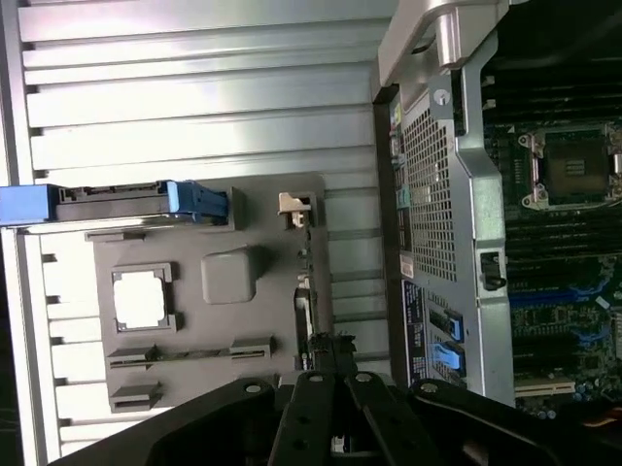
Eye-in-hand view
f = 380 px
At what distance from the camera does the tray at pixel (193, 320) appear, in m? The depth is 0.355 m.
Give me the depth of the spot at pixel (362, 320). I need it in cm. I'd estimate 36.5 cm.
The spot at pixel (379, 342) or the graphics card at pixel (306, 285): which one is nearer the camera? The graphics card at pixel (306, 285).
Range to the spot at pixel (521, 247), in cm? Approximately 34.5 cm.
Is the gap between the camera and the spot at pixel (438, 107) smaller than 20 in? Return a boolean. True
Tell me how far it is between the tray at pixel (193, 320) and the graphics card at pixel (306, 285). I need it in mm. I'd say 135 mm.
